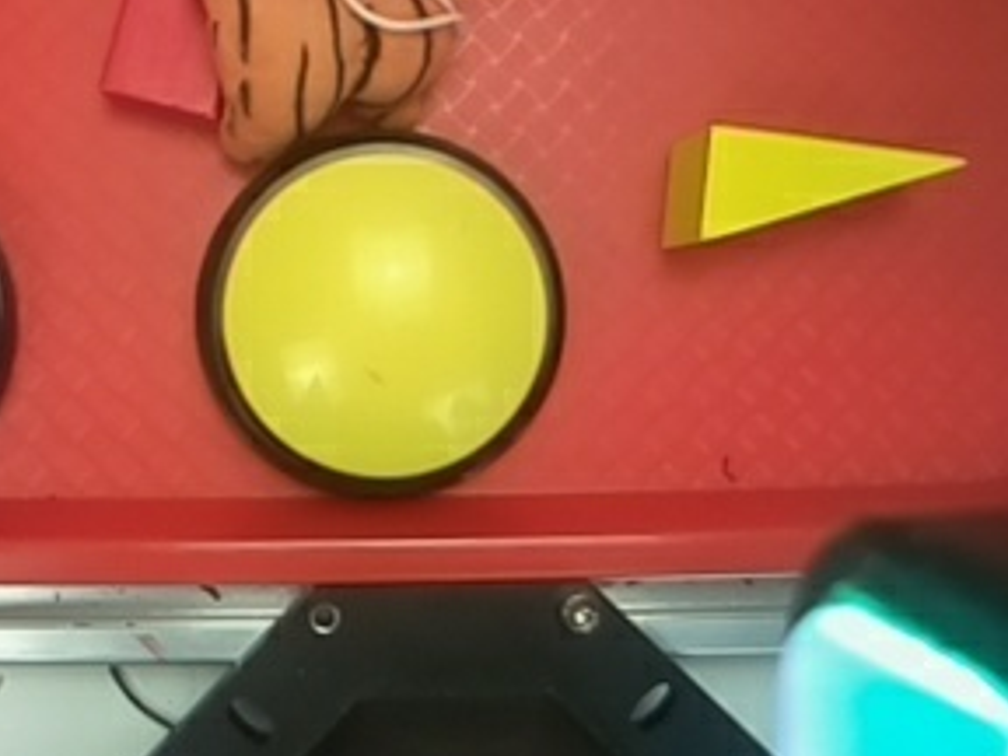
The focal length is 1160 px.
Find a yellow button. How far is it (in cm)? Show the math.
Position in the image: (386, 278)
Opposite edges: (204, 316), (558, 316)
Span in pixels = 558 - 204 = 354 px
Actual span ~ 7.8 cm
Distance = focal length * actual span / span in pixels = 1160 * 7.8 / 354 = 25.6 cm
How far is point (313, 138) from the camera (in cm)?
26.6
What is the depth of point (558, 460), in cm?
28.5
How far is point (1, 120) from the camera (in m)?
0.29
